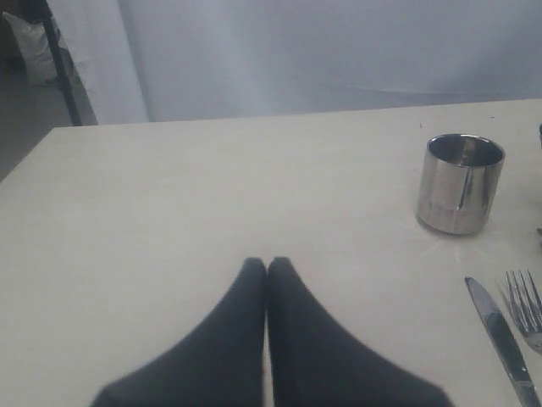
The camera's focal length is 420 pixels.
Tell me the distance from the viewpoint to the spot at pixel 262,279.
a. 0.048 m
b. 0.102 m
b. 0.102 m
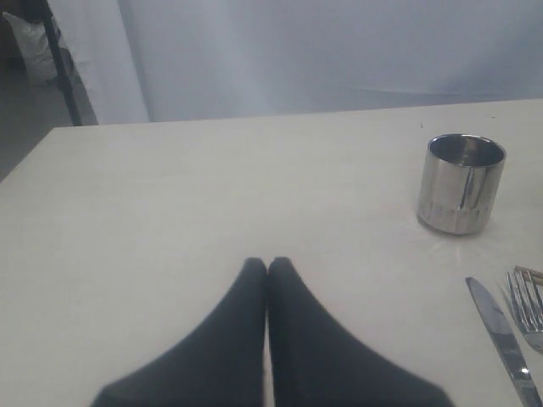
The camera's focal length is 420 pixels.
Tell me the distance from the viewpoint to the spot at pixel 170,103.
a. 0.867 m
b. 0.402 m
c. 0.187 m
a. 0.867 m
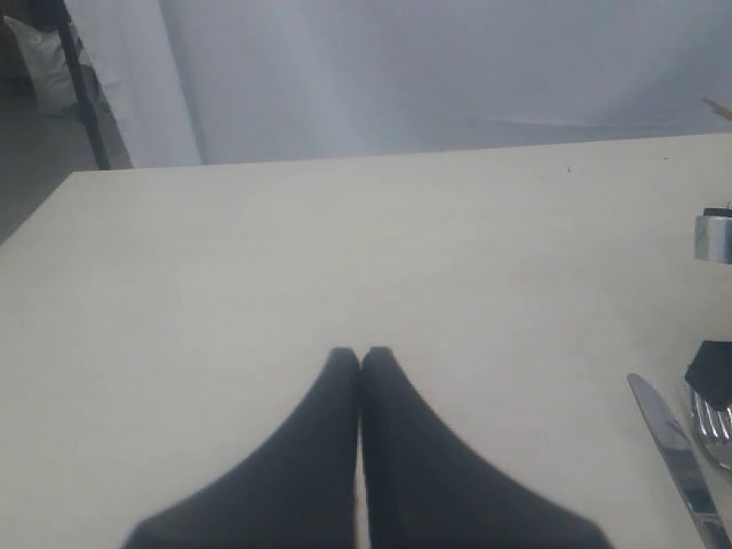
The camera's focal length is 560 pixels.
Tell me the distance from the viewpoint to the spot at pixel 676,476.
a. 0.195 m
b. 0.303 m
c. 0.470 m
b. 0.303 m
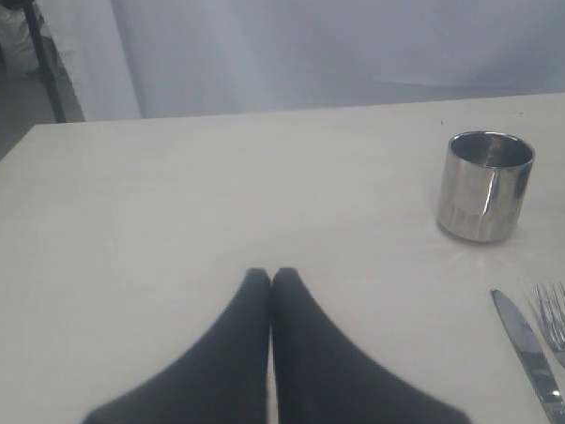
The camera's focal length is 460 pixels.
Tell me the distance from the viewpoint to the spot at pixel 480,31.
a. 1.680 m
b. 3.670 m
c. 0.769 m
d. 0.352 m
c. 0.769 m
